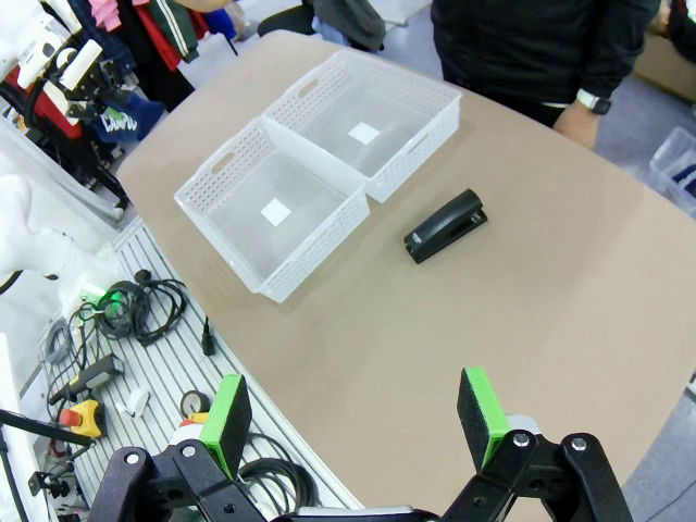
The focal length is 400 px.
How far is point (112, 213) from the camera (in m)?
2.188
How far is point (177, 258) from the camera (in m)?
0.679
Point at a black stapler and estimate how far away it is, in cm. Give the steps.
Position in the image: (460, 216)
Edge pixels: (406, 249), (481, 202)
Size in the image = √((481 − 406)² + (249 − 202)²) = 89 px
Physical size ≈ 11.6 cm
Depth = focal length × physical size ÷ size in the image = 400 × 11.6 ÷ 89 = 52.1 cm
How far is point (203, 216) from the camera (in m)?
0.687
